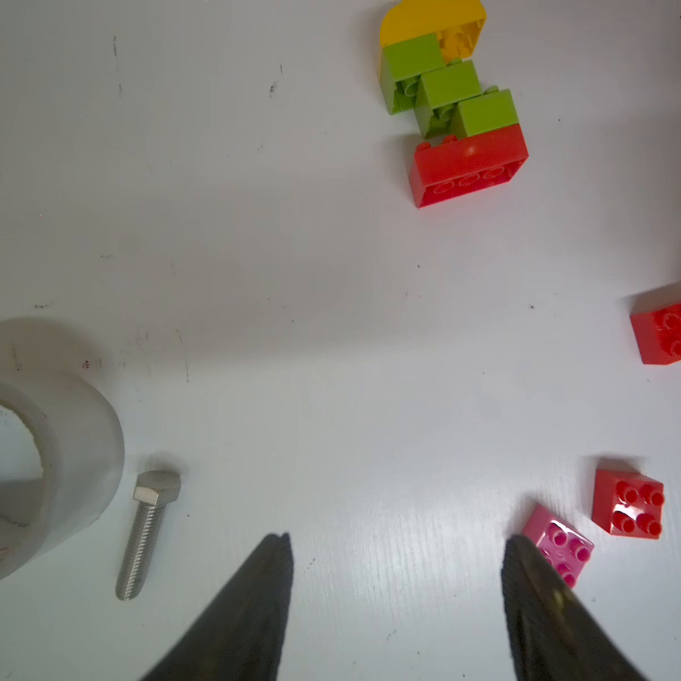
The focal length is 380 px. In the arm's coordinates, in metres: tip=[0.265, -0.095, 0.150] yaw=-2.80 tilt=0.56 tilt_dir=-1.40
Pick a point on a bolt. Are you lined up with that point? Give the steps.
Bolt: at (159, 483)
Spot straight below the gripper: (373, 446)
Gap right in the image ≈ -0.121 m
Gap up in the image ≈ -0.014 m
Image right, in the arm's axes = (cos(yaw), sin(yaw)) = (cos(-2.80), sin(-2.80)) = (-0.942, -0.335)
Image up, in the arm's axes = (-sin(yaw), cos(yaw)) = (0.335, -0.942)
Move = gap right × image right + gap up × image up = -0.121 × (-0.942, -0.335) + (-0.014) × (0.335, -0.942) = (0.109, 0.054) m
Target = tip + move = (0.265, -0.095) + (0.109, 0.054) = (0.374, -0.041) m
Length of the move = √(0.109² + 0.054²) = 0.122 m
Lined up (within 0.02 m)? 0.122 ≥ 0.02, so no
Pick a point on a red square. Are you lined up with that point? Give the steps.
Red square: at (628, 495)
Spot straight below the gripper: (373, 446)
Gap right in the image ≈ 0.150 m
Gap up in the image ≈ -0.025 m
Image right, in the arm's axes = (cos(yaw), sin(yaw)) = (cos(-2.80), sin(-2.80)) = (-0.942, -0.335)
Image up, in the arm's axes = (-sin(yaw), cos(yaw)) = (0.335, -0.942)
Move = gap right × image right + gap up × image up = 0.150 × (-0.942, -0.335) + (-0.025) × (0.335, -0.942) = (-0.150, -0.027) m
Target = tip + move = (0.265, -0.095) + (-0.150, -0.027) = (0.115, -0.122) m
Length of the move = √((-0.150)² + (-0.027)²) = 0.152 m
Lined up (within 0.02 m)? 0.152 ≥ 0.02, so no
